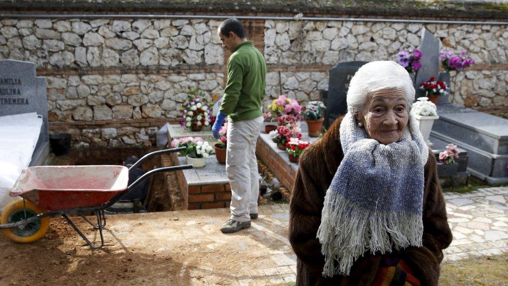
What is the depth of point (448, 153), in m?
7.039
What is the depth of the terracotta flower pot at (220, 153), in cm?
657.0
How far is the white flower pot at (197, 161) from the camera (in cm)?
645.3
